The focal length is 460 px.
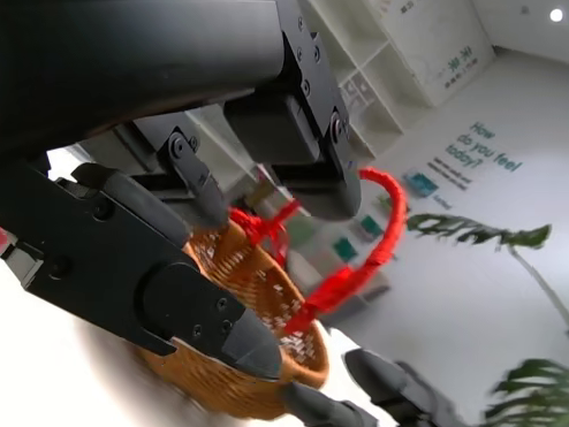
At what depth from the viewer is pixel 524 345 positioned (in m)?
2.512

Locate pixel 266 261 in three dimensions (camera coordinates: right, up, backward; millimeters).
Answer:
(-17, -45, -431)

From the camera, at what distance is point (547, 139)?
3135 mm

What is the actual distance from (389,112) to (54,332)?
411.4 cm

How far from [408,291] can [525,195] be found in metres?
1.011

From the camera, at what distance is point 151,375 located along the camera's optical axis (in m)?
0.335

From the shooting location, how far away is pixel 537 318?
2552 millimetres

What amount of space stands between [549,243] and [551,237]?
0.127ft

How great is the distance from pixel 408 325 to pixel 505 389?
152.3cm

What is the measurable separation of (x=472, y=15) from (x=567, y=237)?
83.00 inches

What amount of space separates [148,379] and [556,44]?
382.4cm

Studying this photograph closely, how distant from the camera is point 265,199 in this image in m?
3.323

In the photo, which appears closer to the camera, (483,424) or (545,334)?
(483,424)

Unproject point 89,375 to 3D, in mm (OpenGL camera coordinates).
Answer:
(-121, -101, -284)

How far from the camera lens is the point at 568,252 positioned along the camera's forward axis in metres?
2.628

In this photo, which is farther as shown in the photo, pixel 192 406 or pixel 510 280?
pixel 510 280

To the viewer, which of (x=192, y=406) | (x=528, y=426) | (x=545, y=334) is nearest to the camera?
(x=192, y=406)

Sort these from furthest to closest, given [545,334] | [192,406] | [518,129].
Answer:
[518,129] → [545,334] → [192,406]

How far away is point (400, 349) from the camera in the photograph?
9.802 ft

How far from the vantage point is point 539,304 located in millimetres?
2582

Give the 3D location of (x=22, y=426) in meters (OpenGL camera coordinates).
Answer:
(-0.129, -0.105, -0.225)

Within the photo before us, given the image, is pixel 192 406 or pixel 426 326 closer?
pixel 192 406

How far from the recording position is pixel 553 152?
305.6 centimetres
